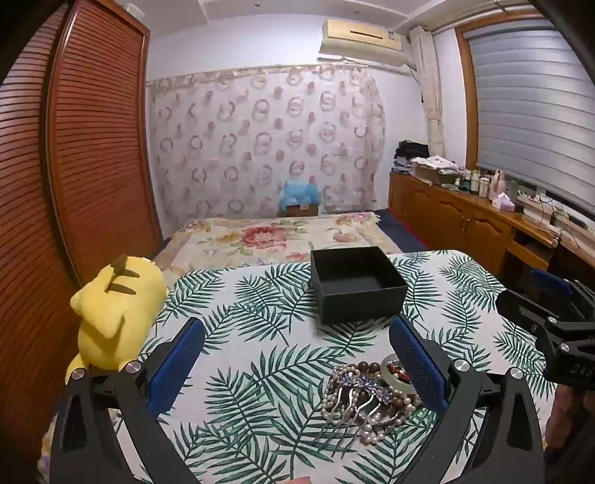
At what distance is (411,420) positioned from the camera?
0.571ft

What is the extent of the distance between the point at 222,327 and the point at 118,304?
0.377 m

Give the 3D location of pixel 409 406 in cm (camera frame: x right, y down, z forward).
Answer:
(11.4, 15.6, 17.4)

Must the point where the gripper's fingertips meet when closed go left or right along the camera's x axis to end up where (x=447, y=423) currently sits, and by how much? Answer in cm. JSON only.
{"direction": "right", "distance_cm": 4.1}

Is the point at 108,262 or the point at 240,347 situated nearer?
the point at 240,347

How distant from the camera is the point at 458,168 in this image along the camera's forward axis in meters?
1.478

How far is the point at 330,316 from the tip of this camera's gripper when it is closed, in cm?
19.2

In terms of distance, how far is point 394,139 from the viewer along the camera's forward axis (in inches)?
80.30

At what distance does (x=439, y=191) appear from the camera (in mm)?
1504

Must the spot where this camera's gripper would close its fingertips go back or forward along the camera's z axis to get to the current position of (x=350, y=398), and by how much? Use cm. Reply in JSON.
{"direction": "forward", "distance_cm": 6.5}

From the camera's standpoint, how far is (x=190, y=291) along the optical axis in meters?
0.396

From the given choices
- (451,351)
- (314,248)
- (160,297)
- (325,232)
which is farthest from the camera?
(325,232)

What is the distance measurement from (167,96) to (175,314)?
227.6 cm

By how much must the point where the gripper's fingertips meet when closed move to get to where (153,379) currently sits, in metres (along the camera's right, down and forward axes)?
(-0.049, 0.009, -0.072)

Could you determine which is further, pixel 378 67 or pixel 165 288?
pixel 378 67

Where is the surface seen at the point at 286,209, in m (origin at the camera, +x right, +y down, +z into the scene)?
(-0.099, -0.404, 2.061)

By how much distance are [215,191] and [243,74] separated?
3.935 ft

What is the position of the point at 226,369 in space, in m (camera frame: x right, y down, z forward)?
(-0.088, 0.146, 0.251)

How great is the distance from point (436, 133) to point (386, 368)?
231.9 centimetres

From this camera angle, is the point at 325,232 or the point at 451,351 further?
the point at 325,232

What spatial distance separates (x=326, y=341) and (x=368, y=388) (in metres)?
0.101

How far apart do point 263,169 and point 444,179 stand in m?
1.625

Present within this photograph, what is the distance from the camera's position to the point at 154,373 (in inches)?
2.41

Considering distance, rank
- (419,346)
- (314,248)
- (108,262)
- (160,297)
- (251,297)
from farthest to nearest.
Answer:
(314,248) > (108,262) > (160,297) > (251,297) > (419,346)

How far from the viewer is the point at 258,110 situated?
70.94 inches

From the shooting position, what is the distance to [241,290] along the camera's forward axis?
0.397 metres

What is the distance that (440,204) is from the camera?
1515mm
